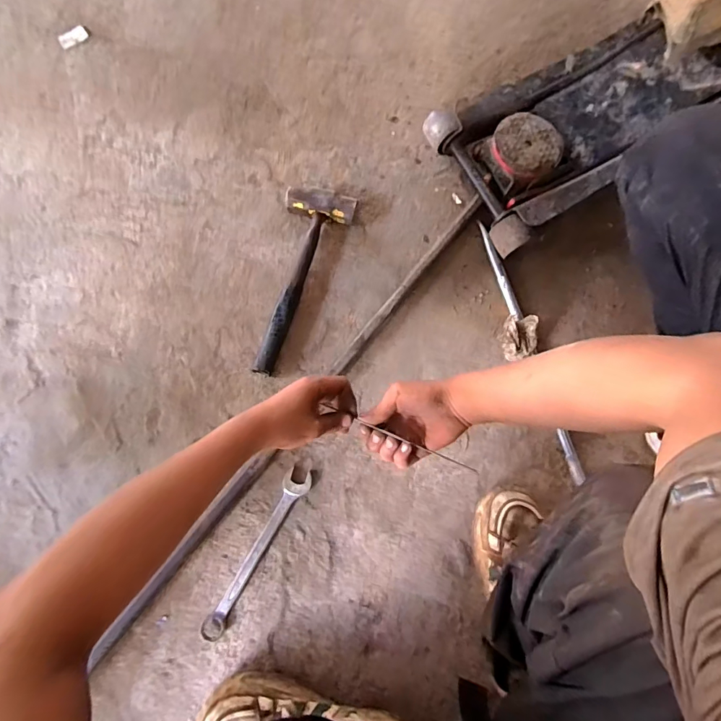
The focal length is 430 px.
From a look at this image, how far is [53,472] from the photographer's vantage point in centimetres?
61.5

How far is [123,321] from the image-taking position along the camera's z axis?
663mm

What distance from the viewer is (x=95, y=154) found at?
0.72 m

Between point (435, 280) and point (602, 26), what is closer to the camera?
point (435, 280)

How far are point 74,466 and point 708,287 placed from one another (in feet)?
2.71

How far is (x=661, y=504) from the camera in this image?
0.21 meters

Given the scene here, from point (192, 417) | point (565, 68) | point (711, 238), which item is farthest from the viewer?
point (565, 68)

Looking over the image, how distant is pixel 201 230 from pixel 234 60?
0.35 meters

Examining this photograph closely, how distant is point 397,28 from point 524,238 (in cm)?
50.4

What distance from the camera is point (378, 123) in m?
0.76

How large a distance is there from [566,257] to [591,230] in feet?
0.22

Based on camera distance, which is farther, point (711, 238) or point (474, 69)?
point (474, 69)

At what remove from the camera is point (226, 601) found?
22.95 inches

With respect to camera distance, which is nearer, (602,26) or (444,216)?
(444,216)

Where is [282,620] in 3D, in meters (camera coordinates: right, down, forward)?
(-0.108, 0.360, 0.591)

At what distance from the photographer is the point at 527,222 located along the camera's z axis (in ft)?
2.14

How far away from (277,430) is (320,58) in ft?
2.39

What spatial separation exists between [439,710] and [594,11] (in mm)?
1241

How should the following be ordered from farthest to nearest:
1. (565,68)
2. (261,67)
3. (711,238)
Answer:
1. (261,67)
2. (565,68)
3. (711,238)

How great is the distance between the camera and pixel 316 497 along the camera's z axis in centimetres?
62.0

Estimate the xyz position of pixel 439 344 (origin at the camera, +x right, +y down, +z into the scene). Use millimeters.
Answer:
(125, -26, 674)

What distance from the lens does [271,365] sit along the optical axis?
644 millimetres

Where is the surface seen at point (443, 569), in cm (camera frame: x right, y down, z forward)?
(11.9, 29.9, 61.2)
